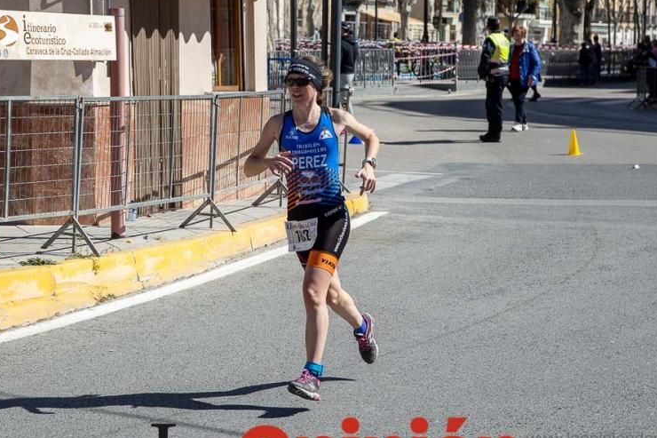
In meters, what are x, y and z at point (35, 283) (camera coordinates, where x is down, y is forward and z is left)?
(0.44, 7.98, 1.99)

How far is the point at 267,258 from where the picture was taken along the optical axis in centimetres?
1003

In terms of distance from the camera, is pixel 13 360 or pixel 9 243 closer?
pixel 13 360

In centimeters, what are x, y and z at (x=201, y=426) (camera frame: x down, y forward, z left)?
(97, 550, 59)

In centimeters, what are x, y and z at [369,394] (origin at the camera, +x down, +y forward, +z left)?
(89, 606, -21)

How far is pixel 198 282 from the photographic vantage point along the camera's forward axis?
29.5ft

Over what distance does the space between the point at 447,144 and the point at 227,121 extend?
9.27 m

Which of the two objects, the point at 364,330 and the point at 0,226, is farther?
the point at 0,226

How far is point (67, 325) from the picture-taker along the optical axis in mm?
7573

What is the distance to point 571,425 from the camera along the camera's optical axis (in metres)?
5.53

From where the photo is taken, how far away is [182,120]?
1069 cm

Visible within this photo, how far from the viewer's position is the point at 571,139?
60.4 feet

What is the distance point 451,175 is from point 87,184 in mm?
6707

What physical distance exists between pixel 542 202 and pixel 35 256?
21.1 feet

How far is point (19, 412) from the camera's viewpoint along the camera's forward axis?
5.69 m

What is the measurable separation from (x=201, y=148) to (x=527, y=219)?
343 cm

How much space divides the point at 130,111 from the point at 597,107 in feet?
80.6

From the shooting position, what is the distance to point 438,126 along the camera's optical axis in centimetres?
2460

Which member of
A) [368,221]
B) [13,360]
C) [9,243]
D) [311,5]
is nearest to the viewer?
[13,360]

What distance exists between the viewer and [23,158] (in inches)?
391

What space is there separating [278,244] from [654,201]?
4789mm

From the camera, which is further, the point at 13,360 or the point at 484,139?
the point at 484,139

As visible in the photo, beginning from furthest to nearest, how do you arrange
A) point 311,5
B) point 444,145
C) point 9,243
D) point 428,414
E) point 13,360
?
point 311,5 → point 444,145 → point 9,243 → point 13,360 → point 428,414
